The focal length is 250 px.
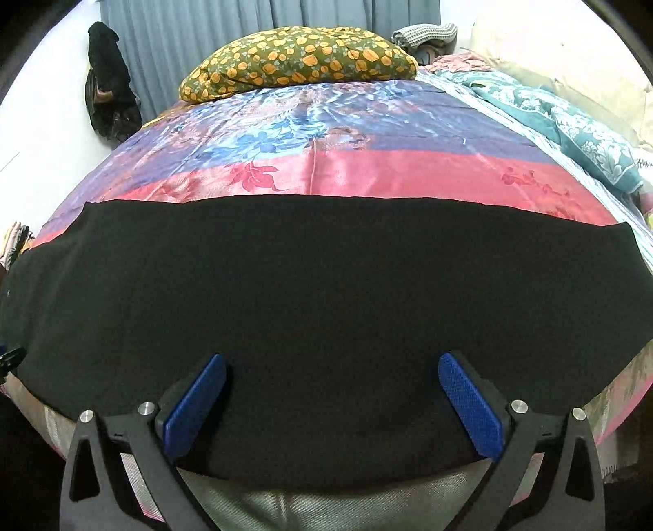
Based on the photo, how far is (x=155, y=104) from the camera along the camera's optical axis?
149.4 cm

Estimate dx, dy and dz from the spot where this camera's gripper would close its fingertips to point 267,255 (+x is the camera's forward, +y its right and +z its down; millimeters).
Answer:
(4, -35, -50)

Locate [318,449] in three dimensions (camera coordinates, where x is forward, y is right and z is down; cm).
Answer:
(7.8, -0.4, 6.4)

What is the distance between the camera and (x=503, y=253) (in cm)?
12.3

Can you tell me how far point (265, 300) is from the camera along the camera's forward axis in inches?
4.58

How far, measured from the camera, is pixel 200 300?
11.7 centimetres

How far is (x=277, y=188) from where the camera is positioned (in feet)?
0.703

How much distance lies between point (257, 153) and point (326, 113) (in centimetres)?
20.3

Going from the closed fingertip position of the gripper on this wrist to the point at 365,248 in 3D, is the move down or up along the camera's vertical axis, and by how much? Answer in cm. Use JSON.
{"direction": "up", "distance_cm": 5.3}

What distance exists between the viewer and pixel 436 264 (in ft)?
0.402

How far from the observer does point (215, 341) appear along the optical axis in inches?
4.14

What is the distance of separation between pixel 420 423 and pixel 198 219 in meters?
0.185

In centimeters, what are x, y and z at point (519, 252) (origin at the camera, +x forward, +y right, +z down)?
(12.3, 11.9, -1.7)

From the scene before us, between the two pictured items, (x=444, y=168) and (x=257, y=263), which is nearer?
(x=257, y=263)

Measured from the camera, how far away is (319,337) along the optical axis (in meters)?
0.105

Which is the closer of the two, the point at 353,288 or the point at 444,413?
the point at 444,413

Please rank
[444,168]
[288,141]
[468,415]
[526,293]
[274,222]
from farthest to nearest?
[288,141], [444,168], [274,222], [526,293], [468,415]

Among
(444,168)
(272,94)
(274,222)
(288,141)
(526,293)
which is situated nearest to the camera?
(526,293)

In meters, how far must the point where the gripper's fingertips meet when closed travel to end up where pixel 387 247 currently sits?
0.062

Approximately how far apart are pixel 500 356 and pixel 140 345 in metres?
0.182

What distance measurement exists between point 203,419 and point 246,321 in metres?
0.050

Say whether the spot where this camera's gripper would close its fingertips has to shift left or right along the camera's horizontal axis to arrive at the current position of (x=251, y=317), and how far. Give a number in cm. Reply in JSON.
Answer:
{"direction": "left", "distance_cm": 3.7}

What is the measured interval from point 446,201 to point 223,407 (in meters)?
0.185

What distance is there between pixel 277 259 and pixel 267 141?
0.853 feet

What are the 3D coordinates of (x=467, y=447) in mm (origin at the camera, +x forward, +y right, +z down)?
(72, 56, 68)

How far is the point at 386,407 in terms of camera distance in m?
0.088

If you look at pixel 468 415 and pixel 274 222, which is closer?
pixel 468 415
